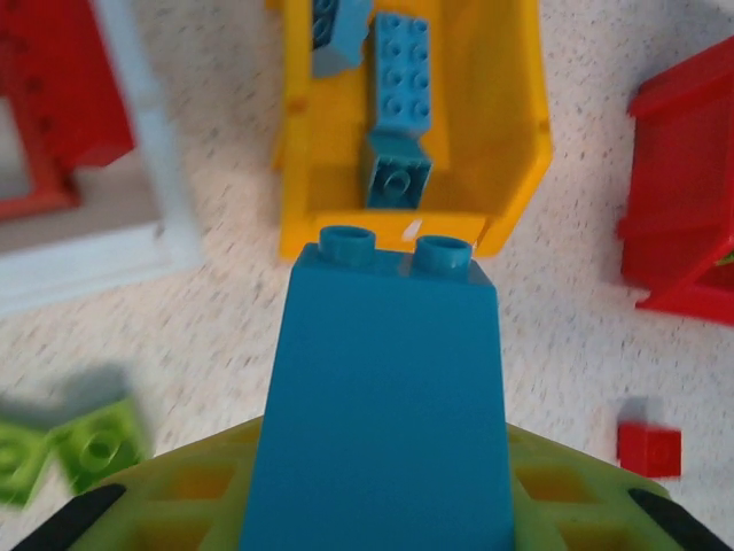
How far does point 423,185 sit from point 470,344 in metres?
0.188

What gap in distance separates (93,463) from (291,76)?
0.601 feet

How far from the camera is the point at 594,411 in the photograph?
0.301 metres

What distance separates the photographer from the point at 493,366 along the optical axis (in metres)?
0.062

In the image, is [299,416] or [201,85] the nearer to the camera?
[299,416]

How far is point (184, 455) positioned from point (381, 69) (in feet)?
0.733

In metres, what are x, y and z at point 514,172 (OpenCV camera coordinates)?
(0.072, -0.050, 0.216)

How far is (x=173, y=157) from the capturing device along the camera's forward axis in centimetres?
15.9

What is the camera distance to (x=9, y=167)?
7.92 inches

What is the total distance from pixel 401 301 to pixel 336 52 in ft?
0.640

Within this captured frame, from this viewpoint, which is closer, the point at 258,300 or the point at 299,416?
the point at 299,416

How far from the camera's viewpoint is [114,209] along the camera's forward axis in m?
0.211

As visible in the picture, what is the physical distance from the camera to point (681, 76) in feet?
0.948

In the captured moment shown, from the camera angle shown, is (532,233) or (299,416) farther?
(532,233)

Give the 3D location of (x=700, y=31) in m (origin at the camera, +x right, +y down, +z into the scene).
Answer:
(0.264, -0.193, 0.351)

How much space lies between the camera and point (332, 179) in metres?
0.249

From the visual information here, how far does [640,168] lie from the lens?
1.026 ft
